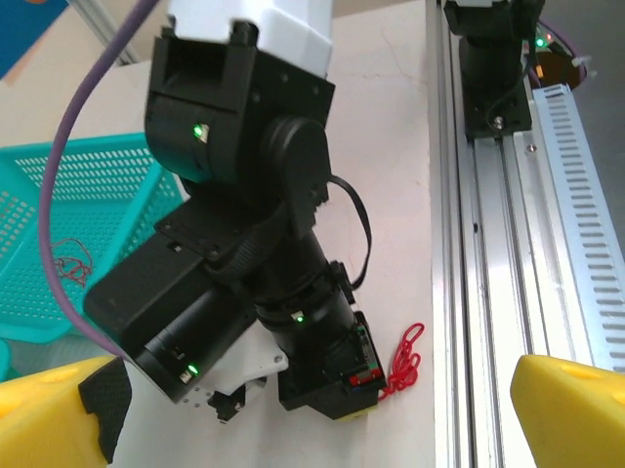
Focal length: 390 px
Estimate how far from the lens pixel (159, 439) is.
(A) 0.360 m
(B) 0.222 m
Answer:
A
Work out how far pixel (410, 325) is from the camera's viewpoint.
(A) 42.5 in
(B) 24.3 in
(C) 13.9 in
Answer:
C
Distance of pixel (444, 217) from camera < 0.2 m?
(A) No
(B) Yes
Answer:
A
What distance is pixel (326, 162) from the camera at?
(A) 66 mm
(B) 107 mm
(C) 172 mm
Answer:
C
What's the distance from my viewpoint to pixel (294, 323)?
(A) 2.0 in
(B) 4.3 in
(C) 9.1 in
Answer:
C
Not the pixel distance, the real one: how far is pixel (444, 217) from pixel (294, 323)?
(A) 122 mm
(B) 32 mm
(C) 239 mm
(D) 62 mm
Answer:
C
